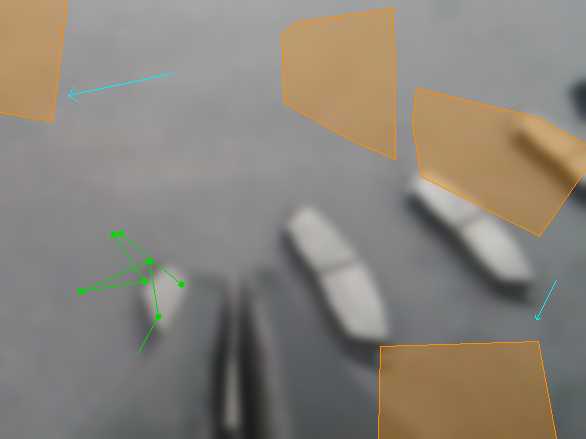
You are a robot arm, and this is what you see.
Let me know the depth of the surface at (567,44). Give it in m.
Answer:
Depth: 0.676 meters.
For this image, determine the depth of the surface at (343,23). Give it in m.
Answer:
Approximately 0.635 meters.
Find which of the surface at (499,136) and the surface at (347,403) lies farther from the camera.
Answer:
I'd go with the surface at (499,136).
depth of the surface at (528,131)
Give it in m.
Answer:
Looks like 0.557 meters.
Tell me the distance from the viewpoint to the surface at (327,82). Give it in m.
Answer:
The surface at (327,82) sits about 0.574 meters away.
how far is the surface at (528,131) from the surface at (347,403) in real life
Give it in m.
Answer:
It comes to 0.514 meters.
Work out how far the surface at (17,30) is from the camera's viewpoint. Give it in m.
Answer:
Around 0.542 meters.
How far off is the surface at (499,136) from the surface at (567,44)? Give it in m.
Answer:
Just about 0.174 meters.
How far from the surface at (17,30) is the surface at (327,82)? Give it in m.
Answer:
The distance is about 0.255 meters.
